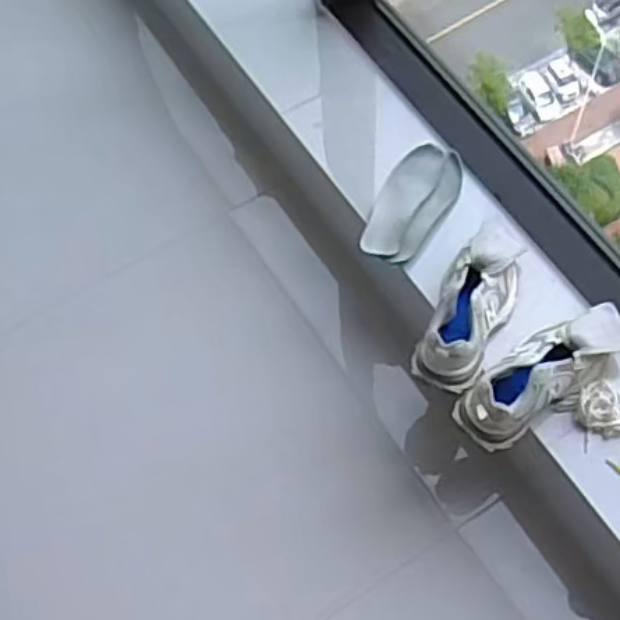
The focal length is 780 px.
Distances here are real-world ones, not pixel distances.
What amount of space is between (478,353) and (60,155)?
173.7 cm

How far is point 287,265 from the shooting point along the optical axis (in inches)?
90.63

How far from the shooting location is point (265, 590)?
5.358 feet

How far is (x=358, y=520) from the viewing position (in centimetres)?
168.2

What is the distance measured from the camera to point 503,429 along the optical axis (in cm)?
113.7

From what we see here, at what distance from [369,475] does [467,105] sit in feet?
2.628

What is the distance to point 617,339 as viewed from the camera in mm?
1147

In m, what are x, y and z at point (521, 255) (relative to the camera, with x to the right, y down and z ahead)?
(0.355, -0.089, 1.291)

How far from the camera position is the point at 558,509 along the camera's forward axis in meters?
1.213

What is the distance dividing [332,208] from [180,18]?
696 mm

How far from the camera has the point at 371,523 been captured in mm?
1679

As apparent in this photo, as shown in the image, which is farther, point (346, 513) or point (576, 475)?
point (346, 513)

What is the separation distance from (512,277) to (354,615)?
814 millimetres

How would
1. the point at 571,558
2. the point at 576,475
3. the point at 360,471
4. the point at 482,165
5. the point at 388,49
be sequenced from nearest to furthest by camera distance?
the point at 576,475 < the point at 571,558 < the point at 482,165 < the point at 388,49 < the point at 360,471

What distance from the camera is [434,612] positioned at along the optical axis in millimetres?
1607

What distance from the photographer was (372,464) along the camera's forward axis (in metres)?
1.727

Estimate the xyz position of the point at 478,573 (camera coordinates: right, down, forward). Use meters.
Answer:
(0.371, 0.578, 1.642)

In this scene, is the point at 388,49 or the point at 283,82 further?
the point at 283,82

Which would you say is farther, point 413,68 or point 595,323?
point 413,68

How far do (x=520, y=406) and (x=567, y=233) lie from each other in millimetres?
366

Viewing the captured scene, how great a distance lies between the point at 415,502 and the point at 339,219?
26.21 inches

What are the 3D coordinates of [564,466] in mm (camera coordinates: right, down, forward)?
(387, 236, 1136)

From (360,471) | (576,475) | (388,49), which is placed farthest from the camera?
(360,471)
